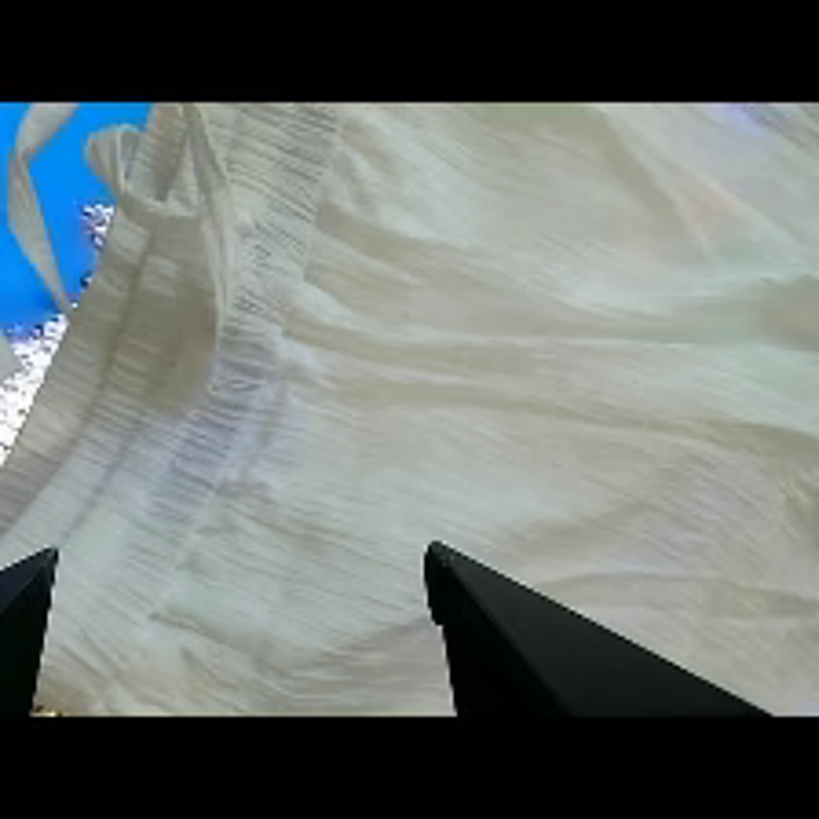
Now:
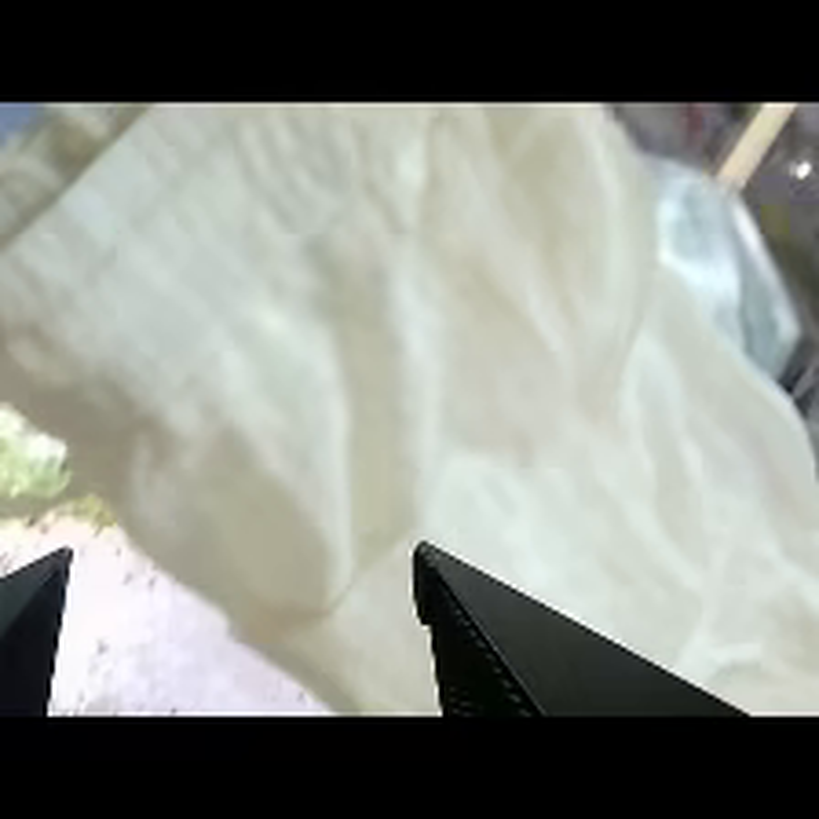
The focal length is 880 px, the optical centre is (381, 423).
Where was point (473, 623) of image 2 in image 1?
on the gripper
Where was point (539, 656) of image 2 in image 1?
on the gripper
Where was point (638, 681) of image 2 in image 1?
on the gripper
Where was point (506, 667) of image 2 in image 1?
on the gripper
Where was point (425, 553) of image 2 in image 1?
on the gripper
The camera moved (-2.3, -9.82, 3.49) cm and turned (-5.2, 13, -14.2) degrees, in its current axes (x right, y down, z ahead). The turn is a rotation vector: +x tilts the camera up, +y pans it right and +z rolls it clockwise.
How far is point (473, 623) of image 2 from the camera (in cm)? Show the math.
Same point in image 1: it moves with the camera, so can't triangulate
Estimated depth ≈ 13.3 cm
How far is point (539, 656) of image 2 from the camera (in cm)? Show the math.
Same point in image 1: it moves with the camera, so can't triangulate
Estimated depth ≈ 11.7 cm
